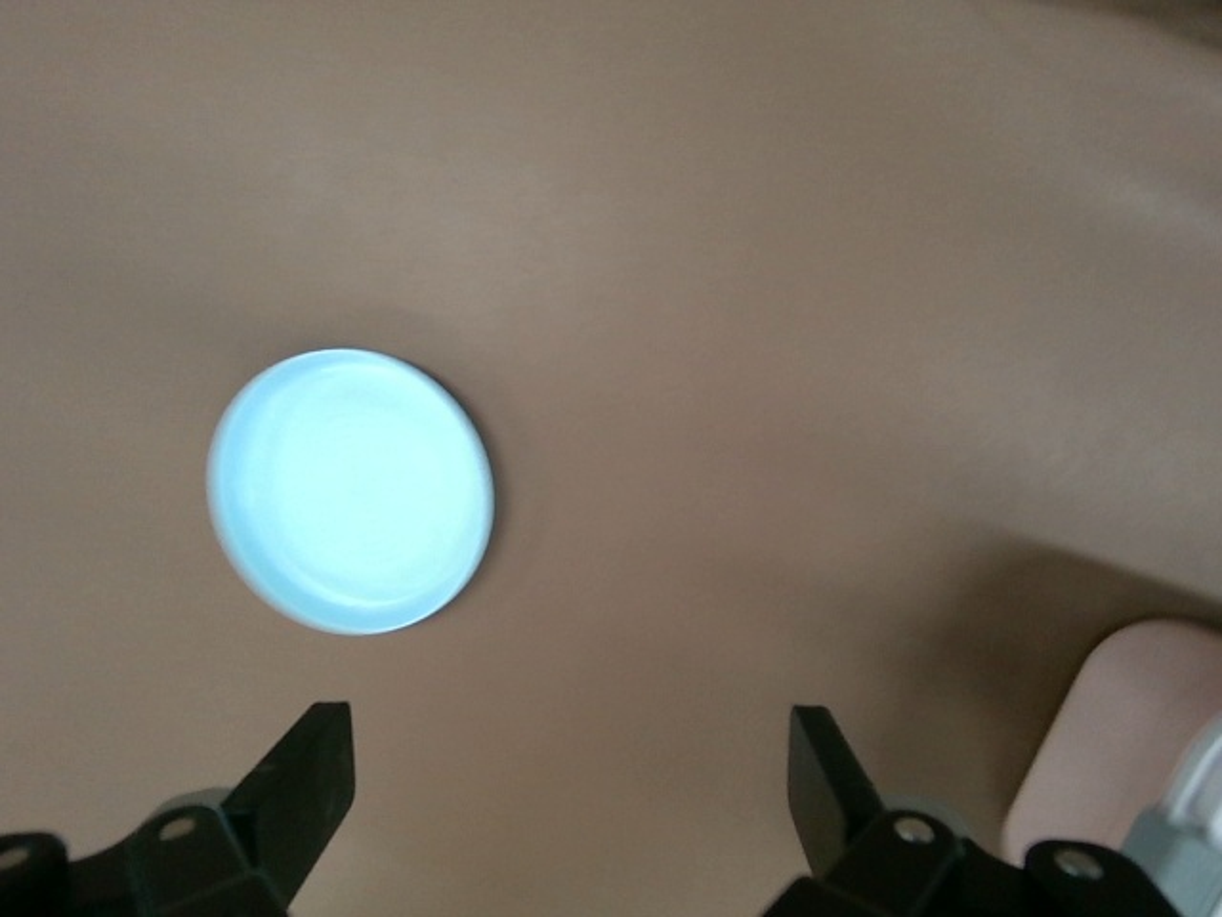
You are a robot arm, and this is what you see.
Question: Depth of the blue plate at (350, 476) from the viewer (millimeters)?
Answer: 483 mm.

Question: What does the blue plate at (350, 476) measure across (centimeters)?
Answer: 19.0 cm.

